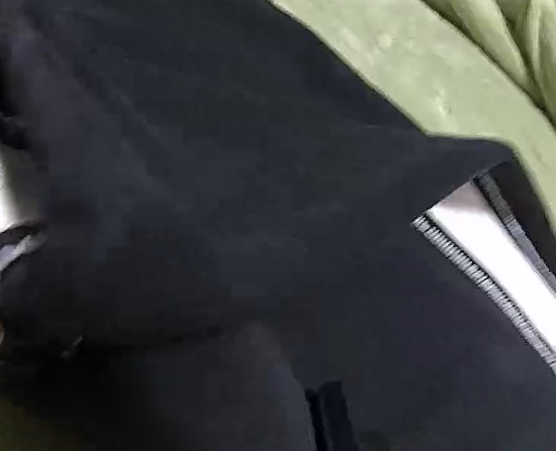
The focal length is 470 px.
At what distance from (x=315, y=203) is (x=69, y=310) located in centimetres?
8.6

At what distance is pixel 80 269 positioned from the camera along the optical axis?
90mm

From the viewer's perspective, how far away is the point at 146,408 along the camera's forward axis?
8.7cm

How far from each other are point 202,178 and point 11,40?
0.076 meters

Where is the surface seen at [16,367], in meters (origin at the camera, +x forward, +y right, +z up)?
(0.091, -0.059, -0.030)

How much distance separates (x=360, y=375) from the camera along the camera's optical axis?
0.469ft

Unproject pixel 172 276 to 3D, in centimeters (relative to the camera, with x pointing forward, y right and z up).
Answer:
(10.0, -2.3, -1.1)

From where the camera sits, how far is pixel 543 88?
1.588 ft

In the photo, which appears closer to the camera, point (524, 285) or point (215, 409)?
point (215, 409)

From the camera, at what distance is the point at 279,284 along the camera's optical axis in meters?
0.127

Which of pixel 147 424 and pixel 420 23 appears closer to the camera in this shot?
pixel 147 424

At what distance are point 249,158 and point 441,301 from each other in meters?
0.094

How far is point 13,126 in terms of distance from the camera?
10.9 cm

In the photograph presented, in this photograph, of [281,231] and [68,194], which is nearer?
[68,194]

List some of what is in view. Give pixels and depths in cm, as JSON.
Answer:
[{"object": "black pants", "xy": [217, 175], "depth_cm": 14.8}]

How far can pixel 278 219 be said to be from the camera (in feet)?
0.464

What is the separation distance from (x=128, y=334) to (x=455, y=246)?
156mm

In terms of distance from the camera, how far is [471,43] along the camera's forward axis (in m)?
0.492
